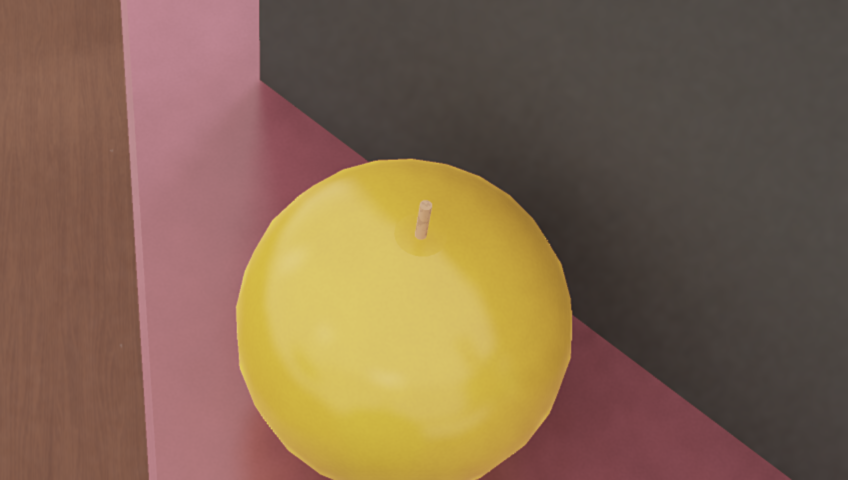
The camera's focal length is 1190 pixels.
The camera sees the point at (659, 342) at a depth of 12.2 in.
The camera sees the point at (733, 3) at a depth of 9.0 in.
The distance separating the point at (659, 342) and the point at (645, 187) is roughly 2.0 in.
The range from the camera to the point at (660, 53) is 9.8 in.
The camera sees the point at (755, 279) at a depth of 10.7 in.
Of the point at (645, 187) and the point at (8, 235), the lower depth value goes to the point at (645, 187).
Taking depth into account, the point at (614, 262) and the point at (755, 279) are 1.6 in apart.
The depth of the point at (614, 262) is 11.9 in.
